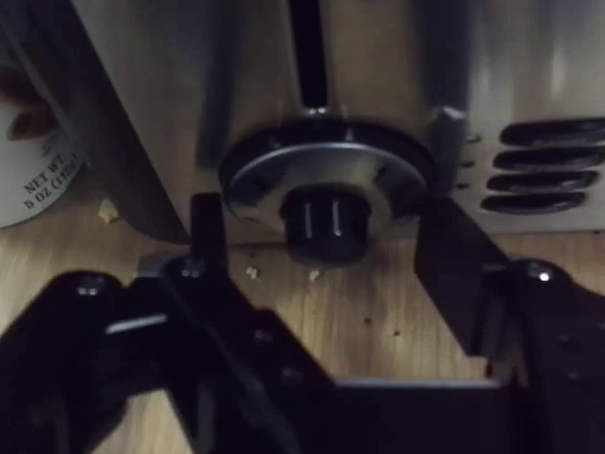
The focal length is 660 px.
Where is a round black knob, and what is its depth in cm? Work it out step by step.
Pixel: (325, 212)
Edges: (285, 226), (367, 226)
Apparent size = 367 - 285 = 82 px
True size ≈ 1.9 cm
Depth = focal length × true size / apparent size = 660 × 1.9 / 82 = 15.3 cm
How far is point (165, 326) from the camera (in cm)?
11.6
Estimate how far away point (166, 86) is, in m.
0.136
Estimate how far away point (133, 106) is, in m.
0.144
